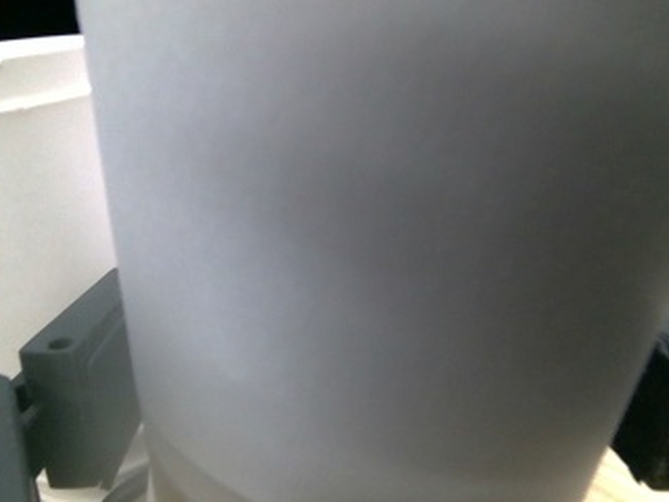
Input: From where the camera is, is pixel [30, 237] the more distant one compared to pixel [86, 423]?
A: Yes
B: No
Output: A
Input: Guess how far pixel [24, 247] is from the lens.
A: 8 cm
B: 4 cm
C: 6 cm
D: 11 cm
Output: D
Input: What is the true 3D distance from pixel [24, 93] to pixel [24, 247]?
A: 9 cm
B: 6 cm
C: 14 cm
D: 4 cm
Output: D
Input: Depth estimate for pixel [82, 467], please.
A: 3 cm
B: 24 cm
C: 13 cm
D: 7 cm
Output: D
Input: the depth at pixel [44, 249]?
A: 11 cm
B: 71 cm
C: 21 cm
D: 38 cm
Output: A
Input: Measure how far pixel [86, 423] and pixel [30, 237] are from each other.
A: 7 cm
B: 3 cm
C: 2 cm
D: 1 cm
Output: A
